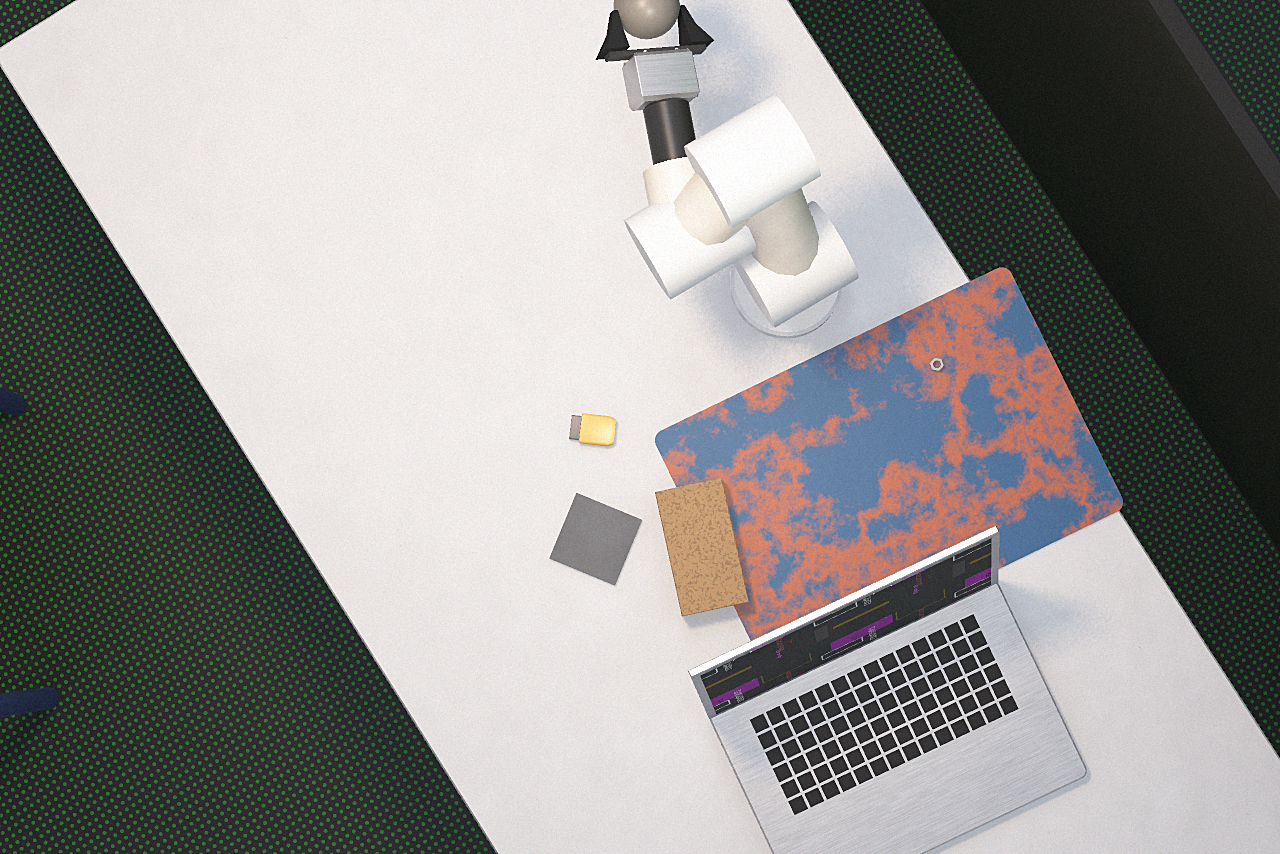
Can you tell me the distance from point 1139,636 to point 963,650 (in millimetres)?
190

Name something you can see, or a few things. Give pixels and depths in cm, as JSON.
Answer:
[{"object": "plug", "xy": [593, 429], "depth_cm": 313.3}, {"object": "box", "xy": [701, 547], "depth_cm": 310.3}]

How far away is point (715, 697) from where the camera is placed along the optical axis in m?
3.034

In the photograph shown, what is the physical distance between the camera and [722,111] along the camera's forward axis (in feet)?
10.388

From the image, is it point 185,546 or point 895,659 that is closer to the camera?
point 895,659

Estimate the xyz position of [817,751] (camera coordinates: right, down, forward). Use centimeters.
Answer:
(18.8, 34.4, 311.0)

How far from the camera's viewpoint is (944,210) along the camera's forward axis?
3.798m

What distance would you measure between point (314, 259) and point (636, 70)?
45.9cm

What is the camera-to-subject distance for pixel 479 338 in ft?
10.337

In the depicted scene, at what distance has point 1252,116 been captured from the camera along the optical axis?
3805 millimetres

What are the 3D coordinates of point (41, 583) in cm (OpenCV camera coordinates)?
(-76.8, 20.1, 376.8)

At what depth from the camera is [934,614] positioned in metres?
3.120

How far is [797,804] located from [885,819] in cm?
9.4

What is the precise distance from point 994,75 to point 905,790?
101.1 centimetres

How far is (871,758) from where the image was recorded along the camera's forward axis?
3.109 metres

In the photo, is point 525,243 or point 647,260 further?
point 525,243

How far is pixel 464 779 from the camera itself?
3.121 m
